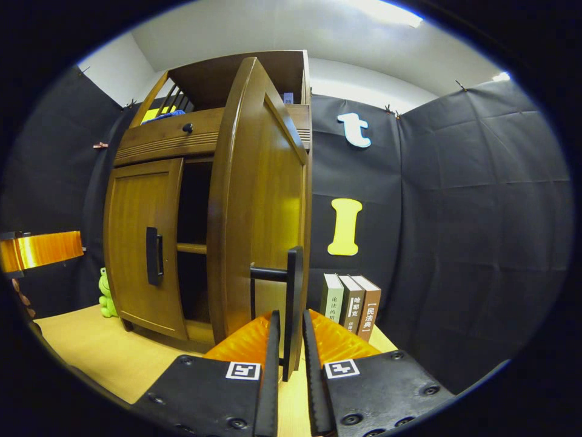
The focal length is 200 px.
Depth to the surface at (420,171), please. Reply in plain English.
The photo places the surface at (420,171) at a depth of 34.2 inches.
Need the closer of the surface at (395,102) and the surface at (314,207) to the camera. Reply in plain English.
From the camera's viewpoint, the closer of the surface at (395,102) and the surface at (314,207) is the surface at (314,207).
Camera-to-surface at (427,338) range? Reply in plain English.
The distance between the lens and the surface at (427,338) is 23.9 inches.
